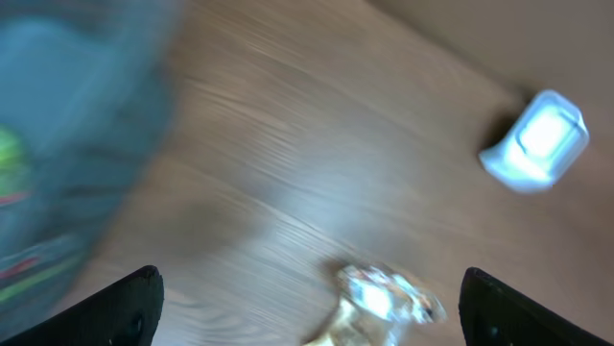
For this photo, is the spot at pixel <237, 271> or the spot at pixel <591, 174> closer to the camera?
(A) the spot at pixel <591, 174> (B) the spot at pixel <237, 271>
(B)
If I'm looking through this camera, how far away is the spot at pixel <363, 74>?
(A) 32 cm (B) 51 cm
(B)
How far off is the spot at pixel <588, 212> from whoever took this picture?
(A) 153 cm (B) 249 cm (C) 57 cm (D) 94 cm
(C)
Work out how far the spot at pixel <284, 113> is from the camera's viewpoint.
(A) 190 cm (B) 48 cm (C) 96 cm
(B)
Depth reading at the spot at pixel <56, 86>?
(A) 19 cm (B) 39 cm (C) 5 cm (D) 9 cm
(B)
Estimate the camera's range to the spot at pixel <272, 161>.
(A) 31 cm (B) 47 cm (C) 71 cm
(B)
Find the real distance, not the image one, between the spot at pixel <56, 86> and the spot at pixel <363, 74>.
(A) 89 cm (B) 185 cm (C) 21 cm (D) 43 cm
(D)
